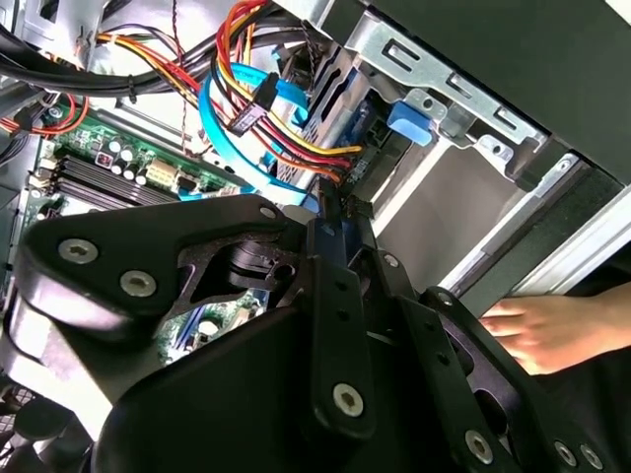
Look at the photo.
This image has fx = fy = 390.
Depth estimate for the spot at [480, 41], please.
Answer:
Roughly 119 millimetres from the viewpoint.
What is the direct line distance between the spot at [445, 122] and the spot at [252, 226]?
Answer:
Around 94 millimetres, point to point.
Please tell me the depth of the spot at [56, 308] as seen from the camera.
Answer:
I'd say 66 millimetres.
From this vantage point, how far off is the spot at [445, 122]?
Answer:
153 millimetres.
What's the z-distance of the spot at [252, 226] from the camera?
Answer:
About 102 millimetres from the camera.
